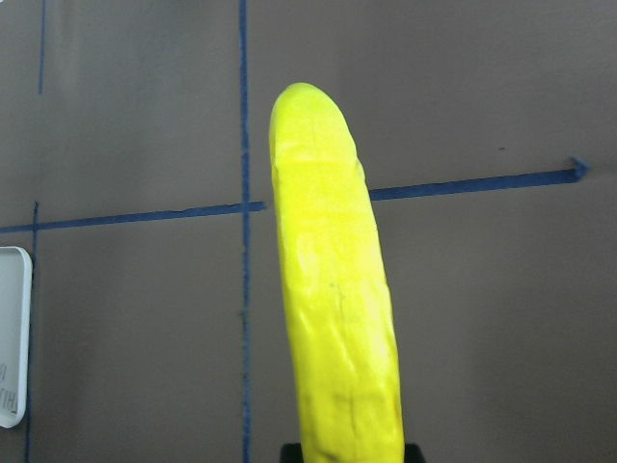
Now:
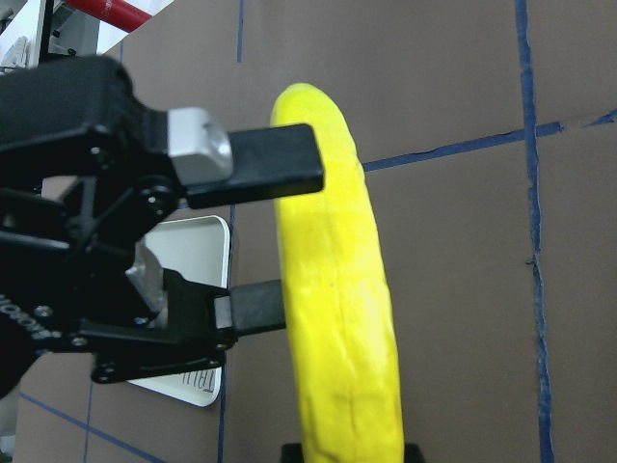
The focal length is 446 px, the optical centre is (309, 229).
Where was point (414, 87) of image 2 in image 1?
[172, 151]
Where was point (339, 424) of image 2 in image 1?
moved
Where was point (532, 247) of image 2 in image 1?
[243, 301]
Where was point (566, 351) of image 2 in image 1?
[258, 385]
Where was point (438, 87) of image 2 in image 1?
[188, 155]
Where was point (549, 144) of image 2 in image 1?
[256, 219]
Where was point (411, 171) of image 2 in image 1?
[168, 226]
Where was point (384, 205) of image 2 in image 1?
[149, 254]
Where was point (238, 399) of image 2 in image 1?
[40, 420]
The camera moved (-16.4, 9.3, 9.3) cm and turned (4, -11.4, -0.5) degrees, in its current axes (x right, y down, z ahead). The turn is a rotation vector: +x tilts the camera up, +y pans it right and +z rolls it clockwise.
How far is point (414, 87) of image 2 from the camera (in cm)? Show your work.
Match in image 1: (172, 151)
Lens distortion: small
Without the rotation = (172, 151) rotated by (-4, 11.4, 0.5) degrees = (266, 184)
Disparity in x = 266 - 414 = -148 px
Pixels from centre = 266 - 309 = -43 px
Depth = (focal length * move right - pixels from centre * move ahead) / disparity = (446 * (-16.4) - (-43) * 9.3) / (-148) = (-7314.4 - (-399.9)) / (-148) = -6914.5 / (-148) = 46.7 cm
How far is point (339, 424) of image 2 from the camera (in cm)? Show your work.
Match in image 1: it moved, so can't triangulate
Estimated depth ~ 14.7 cm
